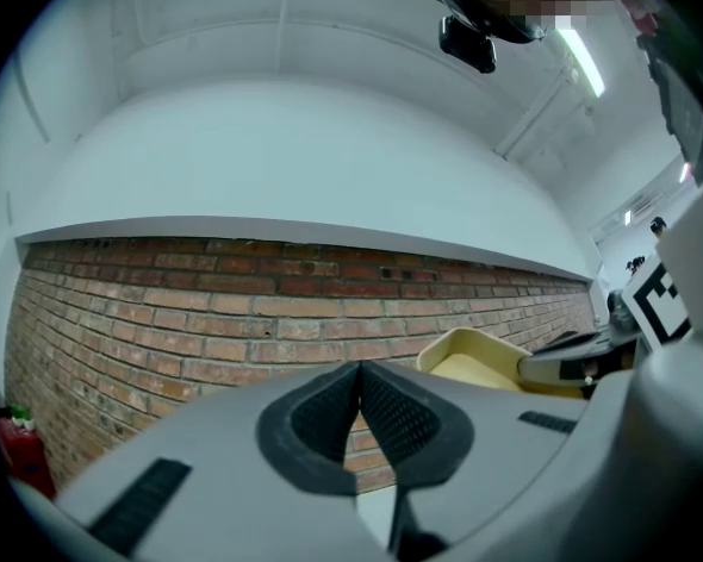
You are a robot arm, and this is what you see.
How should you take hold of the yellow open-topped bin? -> Grip its rim gently, keeping it level.
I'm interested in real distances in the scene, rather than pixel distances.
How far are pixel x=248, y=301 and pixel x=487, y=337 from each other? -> 491 mm.
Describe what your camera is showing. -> A fisheye view past black gripper fingers shows a brick wall with a white surface above it, a yellow bin to the right, something red at the lower left and bright ceiling lights.
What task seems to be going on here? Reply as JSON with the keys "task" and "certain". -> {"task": "unclear; the gripper is empty and faces a wall", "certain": false}
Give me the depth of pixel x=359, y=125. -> 656 mm.
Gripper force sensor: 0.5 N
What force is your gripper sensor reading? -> My gripper force sensor reads 0.5 N.
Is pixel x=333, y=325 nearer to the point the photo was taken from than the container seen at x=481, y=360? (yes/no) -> No.
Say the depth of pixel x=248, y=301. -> 426 mm.
